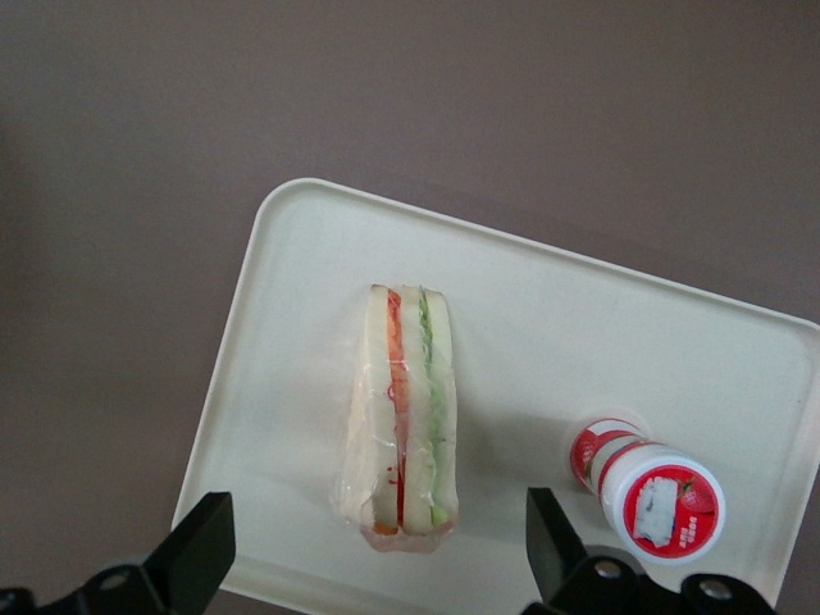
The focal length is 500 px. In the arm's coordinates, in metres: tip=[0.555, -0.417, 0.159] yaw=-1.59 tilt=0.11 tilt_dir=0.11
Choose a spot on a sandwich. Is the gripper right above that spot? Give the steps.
Sandwich: at (400, 434)
Where the gripper would land: (389, 417)
Offset right in the picture ~ 0.005 m
Offset up in the picture ~ -0.008 m
Picture right, in the arm's axes = (cos(yaw), sin(yaw)) = (cos(-1.59), sin(-1.59)) = (-0.019, -1.000)
Picture up, in the arm's axes = (-sin(yaw), cos(yaw)) = (1.000, -0.019)
Move = offset right * picture right + offset up * picture up = 0.005 * (-0.019, -1.000) + (-0.008) * (1.000, -0.019) = (-0.008, -0.005) m
Target = tip + move = (0.555, -0.417) + (-0.008, -0.005) = (0.547, -0.422) m
Length of the move = sqrt((-0.008)**2 + (-0.005)**2) = 0.009 m
Lined up (within 0.02 m)? 0.009 < 0.02, so yes
